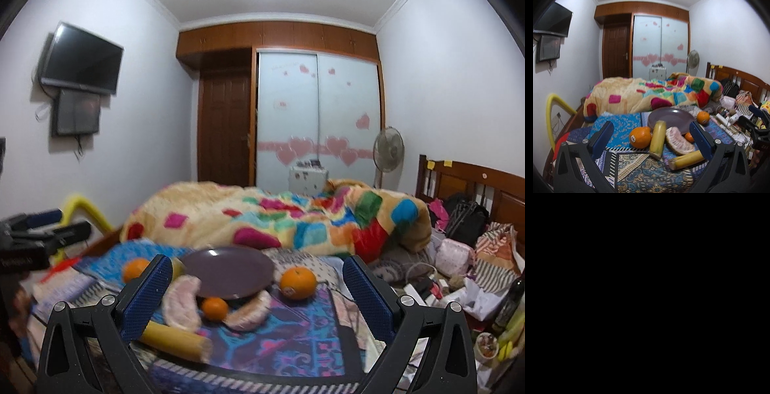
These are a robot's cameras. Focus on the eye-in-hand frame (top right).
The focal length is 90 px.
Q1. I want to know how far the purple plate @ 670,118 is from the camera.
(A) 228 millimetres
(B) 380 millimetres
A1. B

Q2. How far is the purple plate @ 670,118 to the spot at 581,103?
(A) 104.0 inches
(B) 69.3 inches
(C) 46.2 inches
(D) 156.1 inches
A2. B

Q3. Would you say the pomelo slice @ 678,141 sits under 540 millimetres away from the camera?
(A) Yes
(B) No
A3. A

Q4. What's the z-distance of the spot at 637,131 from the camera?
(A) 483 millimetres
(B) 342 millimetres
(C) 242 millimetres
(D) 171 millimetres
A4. C

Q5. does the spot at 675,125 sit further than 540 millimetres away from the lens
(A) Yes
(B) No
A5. B

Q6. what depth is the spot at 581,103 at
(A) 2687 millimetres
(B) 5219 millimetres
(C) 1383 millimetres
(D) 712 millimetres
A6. C

